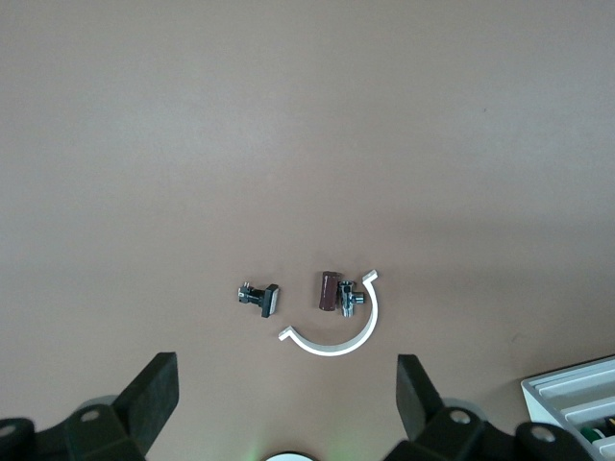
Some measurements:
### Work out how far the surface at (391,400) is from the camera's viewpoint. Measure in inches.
It's 26.3 in away.

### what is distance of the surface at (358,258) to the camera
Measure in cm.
About 62.6 cm from the camera.

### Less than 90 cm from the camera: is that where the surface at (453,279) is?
yes

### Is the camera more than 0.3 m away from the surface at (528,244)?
yes

